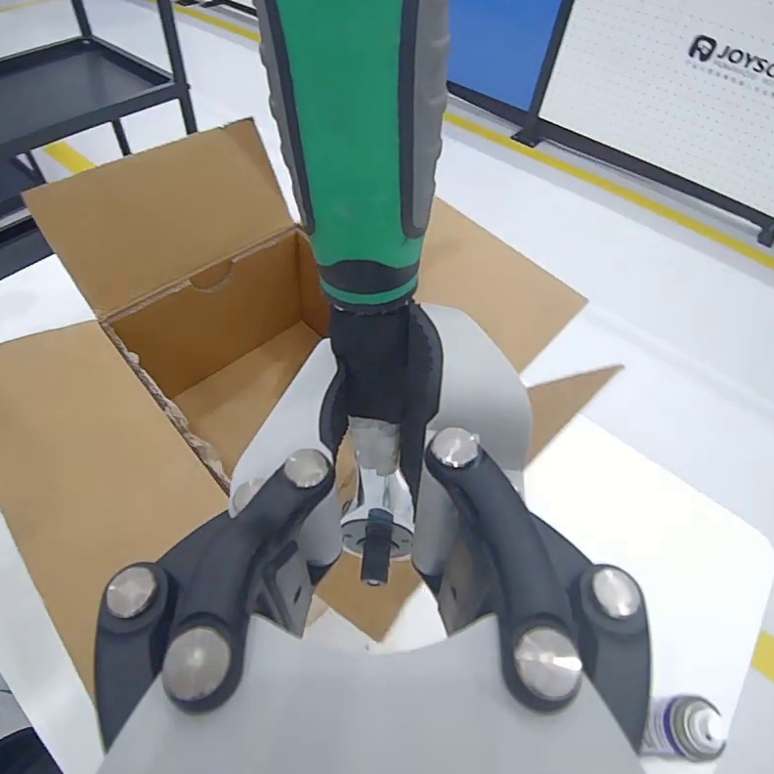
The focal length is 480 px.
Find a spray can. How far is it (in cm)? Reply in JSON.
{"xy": [685, 727], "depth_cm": 31.8}
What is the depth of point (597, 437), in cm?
56.0
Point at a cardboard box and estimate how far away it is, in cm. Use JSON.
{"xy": [111, 429], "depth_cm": 35.0}
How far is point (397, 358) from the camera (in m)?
0.109
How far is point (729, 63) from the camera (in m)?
1.774
